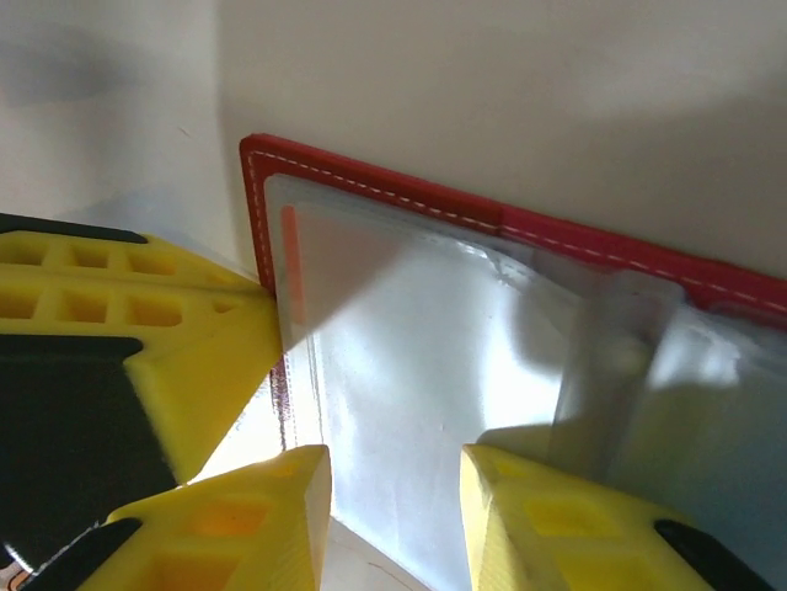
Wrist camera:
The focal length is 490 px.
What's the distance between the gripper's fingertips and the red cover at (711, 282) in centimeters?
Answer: approx. 6.3 centimeters
